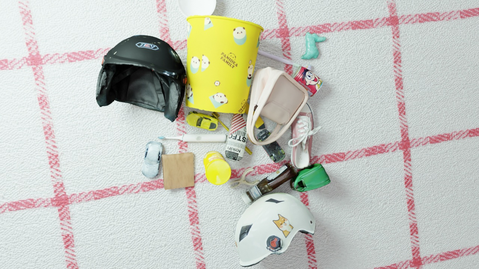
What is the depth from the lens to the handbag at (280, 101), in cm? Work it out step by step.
Edges: (268, 66), (268, 144)
Physical span parallel to the image plane ≈ 24.0 cm
Apparent span = 144 − 66 = 78 px
Focal length ≈ 340 px
Depth = focal length × physical span / apparent span = 340 × 24.0 / 78 = 104.6 cm
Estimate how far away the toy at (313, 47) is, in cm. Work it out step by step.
Edges: (315, 33), (310, 59)
Physical span parallel to the image plane ≈ 8.9 cm
Apparent span = √((315 − 310)² + (59 − 33)²) = 26 px
Depth = focal length × physical span / apparent span = 340 × 8.9 / 26 = 116.4 cm
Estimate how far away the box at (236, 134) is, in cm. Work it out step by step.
Edges: (241, 114), (232, 161)
Physical span parallel to the image plane ≈ 15.4 cm
Apparent span = √((241 − 232)² + (161 − 114)²) = 48 px
Depth = focal length × physical span / apparent span = 340 × 15.4 / 48 = 109.1 cm
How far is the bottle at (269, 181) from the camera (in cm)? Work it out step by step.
Edges: (243, 199), (294, 168)
Physical span parallel to the image plane ≈ 19.9 cm
Apparent span = √((294 − 243)² + (199 − 168)²) = 60 px
Depth = focal length × physical span / apparent span = 340 × 19.9 / 60 = 112.8 cm
